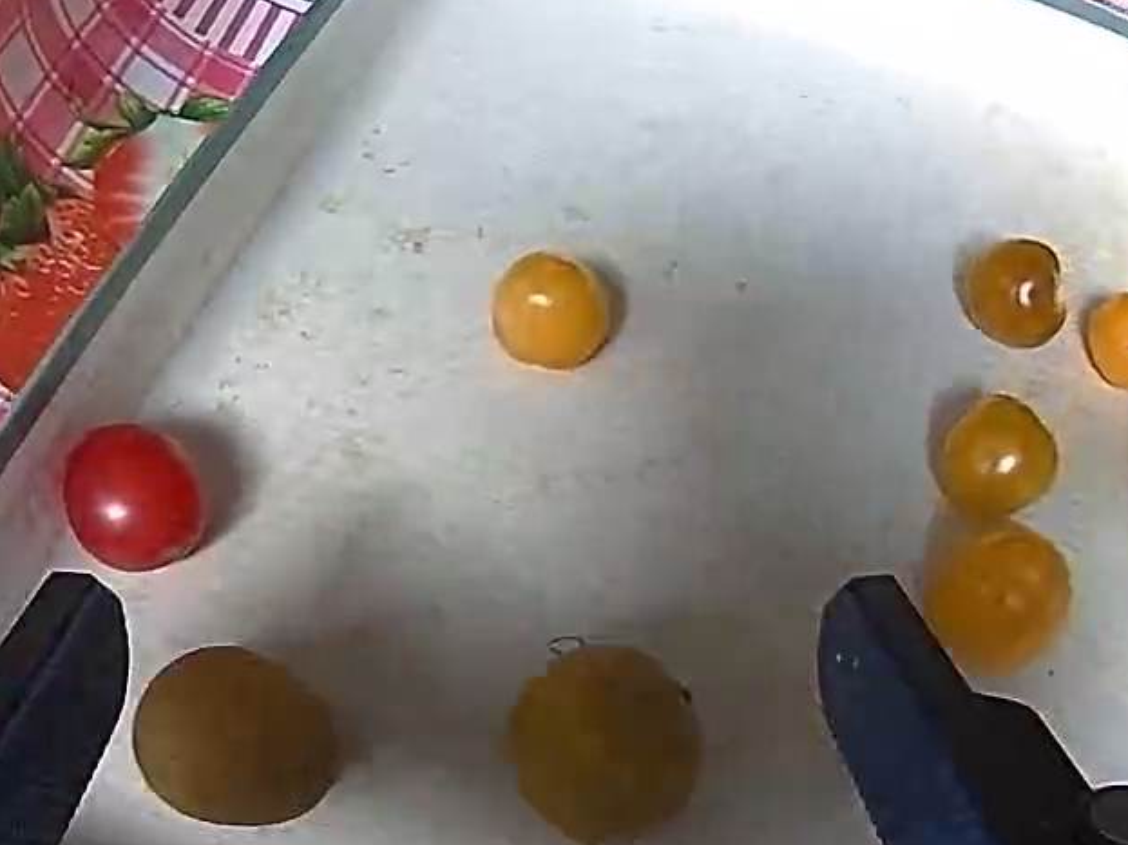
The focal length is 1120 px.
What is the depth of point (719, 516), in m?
0.187
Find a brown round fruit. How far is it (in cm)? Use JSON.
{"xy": [236, 735], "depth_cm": 13.3}
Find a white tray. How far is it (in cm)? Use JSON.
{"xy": [824, 71], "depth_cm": 28.2}
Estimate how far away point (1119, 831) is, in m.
0.068
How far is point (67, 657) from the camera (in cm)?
9.6
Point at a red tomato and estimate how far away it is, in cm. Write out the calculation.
Pixel: (136, 496)
Edges: (112, 424), (154, 570)
Apparent size = √((154 - 112)² + (570 - 424)²) = 152 px
Actual size ≈ 2.3 cm
Distance from the camera = focal length · actual size / apparent size = 1120 · 2.3 / 152 = 16.9 cm
